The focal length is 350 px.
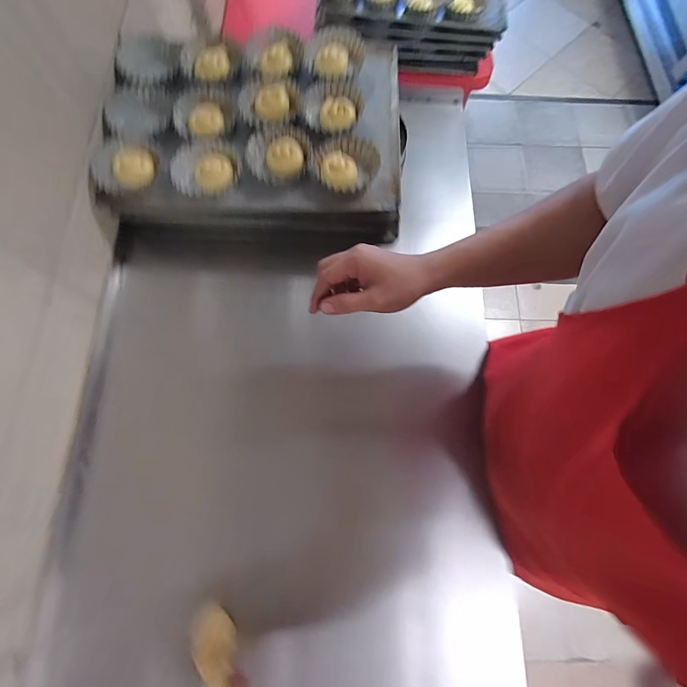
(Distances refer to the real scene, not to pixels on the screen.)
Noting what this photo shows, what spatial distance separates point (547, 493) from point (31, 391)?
59.5 cm

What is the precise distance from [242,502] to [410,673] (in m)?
0.324

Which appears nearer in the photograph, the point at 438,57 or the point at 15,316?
the point at 15,316

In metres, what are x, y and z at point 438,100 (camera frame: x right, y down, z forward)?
(0.195, -0.499, 0.725)

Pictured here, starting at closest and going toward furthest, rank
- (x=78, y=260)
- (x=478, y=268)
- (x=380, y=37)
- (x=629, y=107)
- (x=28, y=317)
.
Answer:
(x=478, y=268) → (x=28, y=317) → (x=78, y=260) → (x=380, y=37) → (x=629, y=107)

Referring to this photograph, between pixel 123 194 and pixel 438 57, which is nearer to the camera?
pixel 123 194

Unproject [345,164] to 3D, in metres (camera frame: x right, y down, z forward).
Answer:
(0.002, -0.266, 0.525)

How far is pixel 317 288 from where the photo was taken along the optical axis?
40.7cm

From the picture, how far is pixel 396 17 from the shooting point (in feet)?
2.848

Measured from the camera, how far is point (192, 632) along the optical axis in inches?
17.62

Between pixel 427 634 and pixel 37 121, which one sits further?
pixel 427 634

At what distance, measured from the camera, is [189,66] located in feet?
1.955

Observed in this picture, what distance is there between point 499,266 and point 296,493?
0.443 meters

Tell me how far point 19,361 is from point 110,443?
0.202 m

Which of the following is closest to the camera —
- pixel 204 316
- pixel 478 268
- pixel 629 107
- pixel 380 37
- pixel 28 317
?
pixel 478 268

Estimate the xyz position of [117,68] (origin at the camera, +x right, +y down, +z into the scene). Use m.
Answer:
(-0.358, -0.436, 0.560)

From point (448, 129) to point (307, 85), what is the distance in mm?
315

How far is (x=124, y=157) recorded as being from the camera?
53.7cm

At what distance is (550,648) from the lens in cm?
116.9

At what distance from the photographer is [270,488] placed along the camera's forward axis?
0.560m

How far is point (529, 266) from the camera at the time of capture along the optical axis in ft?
1.344

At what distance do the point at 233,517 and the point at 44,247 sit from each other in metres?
0.452

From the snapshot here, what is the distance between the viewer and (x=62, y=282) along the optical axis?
0.479m
